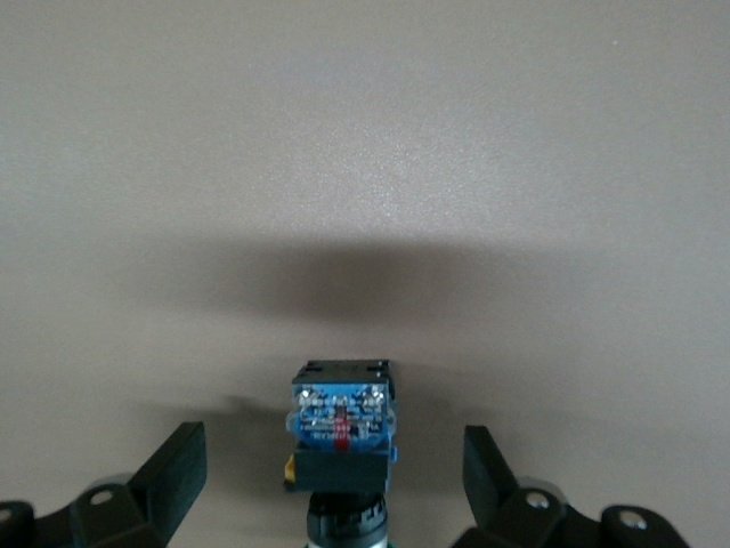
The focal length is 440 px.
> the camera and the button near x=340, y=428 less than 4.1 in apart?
No.
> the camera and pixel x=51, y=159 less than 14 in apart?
Yes.
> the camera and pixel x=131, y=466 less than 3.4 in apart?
No.
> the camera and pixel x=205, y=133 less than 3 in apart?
No.
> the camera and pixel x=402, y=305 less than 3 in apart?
No.
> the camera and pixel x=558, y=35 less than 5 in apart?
No.
